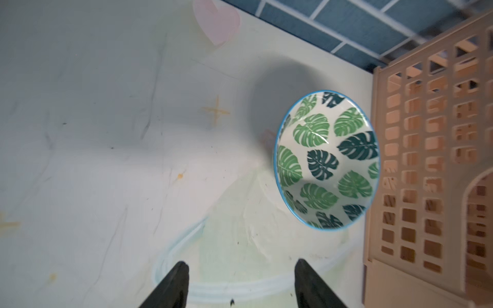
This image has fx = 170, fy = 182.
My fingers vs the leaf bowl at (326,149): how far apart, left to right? Right 0.102 meters
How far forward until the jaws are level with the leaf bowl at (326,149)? About 0.131 meters
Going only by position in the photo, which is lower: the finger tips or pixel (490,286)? Pixel (490,286)
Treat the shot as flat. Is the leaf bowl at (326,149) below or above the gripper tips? Above
